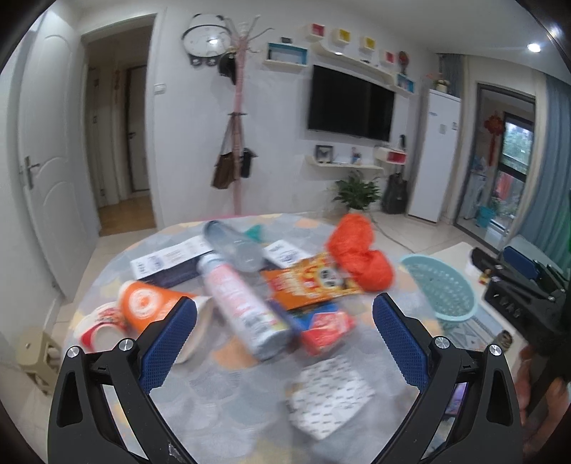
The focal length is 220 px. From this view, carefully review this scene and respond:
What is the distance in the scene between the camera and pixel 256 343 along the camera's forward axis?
0.196 m

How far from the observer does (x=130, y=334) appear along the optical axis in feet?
0.669

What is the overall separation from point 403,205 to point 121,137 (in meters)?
4.025

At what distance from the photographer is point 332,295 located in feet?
0.818

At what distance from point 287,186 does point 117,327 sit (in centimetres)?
192.2

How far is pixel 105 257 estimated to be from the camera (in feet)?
4.655

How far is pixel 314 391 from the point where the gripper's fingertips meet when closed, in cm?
12.8

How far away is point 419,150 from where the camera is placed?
7.418ft

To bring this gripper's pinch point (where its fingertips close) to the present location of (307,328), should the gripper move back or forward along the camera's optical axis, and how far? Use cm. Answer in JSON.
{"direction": "forward", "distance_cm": 8.2}

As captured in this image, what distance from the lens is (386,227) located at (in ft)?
7.294

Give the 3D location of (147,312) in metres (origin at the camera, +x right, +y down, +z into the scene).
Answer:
(-0.157, 0.086, 0.204)

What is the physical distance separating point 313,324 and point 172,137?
1745mm

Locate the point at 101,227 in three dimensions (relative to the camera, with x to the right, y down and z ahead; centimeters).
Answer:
(-209.2, -10.7, 184.2)

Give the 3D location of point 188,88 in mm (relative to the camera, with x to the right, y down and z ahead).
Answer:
(-742, -1132, 1276)

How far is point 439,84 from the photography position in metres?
1.704

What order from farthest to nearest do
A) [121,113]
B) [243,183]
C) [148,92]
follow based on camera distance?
[121,113] → [243,183] → [148,92]

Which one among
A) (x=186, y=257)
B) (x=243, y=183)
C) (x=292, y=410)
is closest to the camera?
(x=292, y=410)

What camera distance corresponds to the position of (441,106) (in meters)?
1.760

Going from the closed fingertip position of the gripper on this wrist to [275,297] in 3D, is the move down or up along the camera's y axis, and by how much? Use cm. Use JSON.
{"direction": "down", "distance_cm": 3.3}

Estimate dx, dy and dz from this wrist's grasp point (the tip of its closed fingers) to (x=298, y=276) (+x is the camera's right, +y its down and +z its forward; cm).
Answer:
(1.6, 1.7, 15.2)

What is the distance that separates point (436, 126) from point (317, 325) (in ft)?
9.228

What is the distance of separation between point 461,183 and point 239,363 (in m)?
3.239

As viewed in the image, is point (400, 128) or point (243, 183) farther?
point (400, 128)

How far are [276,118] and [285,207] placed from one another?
2.789 feet

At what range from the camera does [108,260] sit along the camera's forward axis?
139.2 cm

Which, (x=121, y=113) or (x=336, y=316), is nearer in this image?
(x=336, y=316)

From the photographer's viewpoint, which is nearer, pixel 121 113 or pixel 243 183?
pixel 243 183
